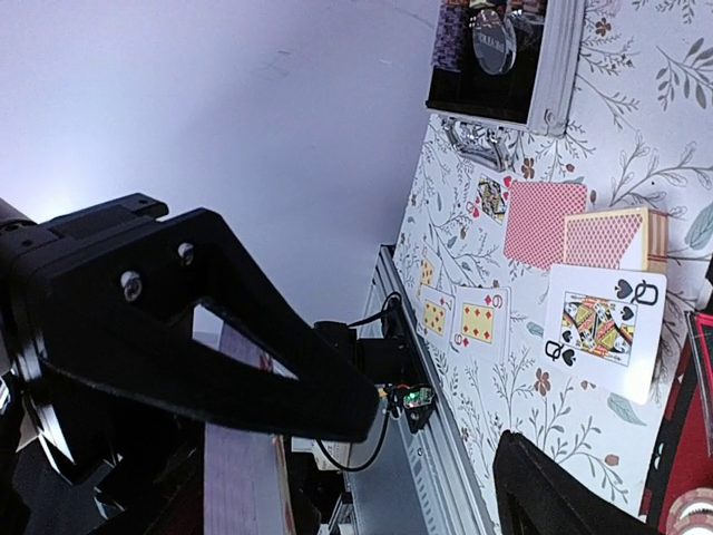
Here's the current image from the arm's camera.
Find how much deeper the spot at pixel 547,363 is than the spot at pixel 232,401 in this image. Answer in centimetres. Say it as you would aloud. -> Seventeen centimetres
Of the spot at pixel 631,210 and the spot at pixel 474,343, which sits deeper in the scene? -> The spot at pixel 474,343
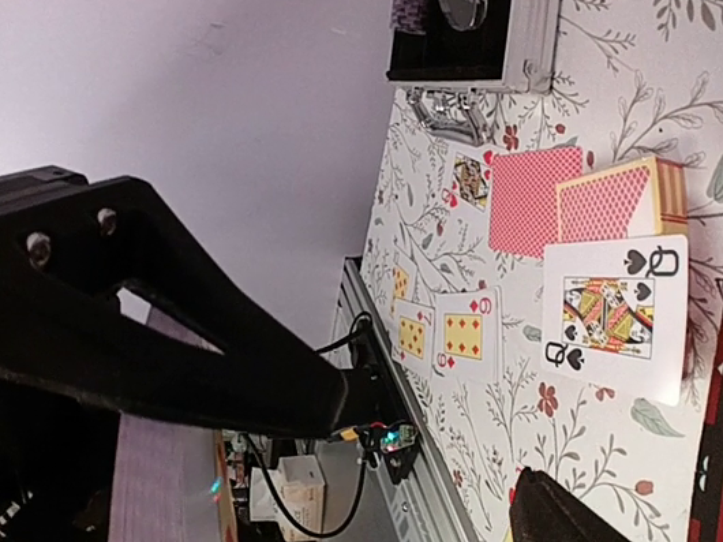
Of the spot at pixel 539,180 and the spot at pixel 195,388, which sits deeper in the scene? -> The spot at pixel 539,180
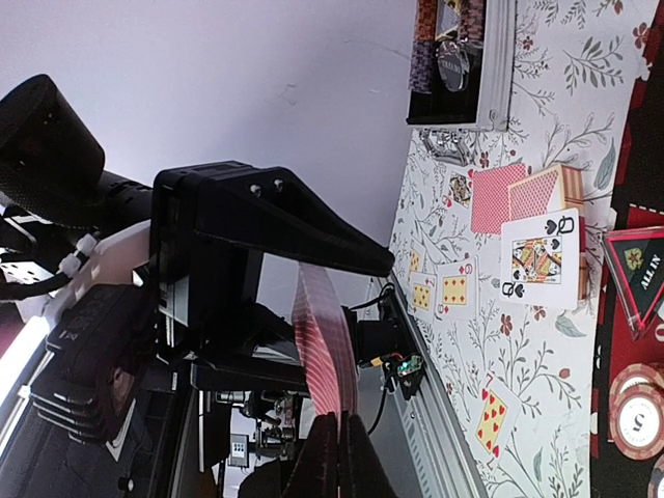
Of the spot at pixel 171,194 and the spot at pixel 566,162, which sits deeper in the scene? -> The spot at pixel 566,162
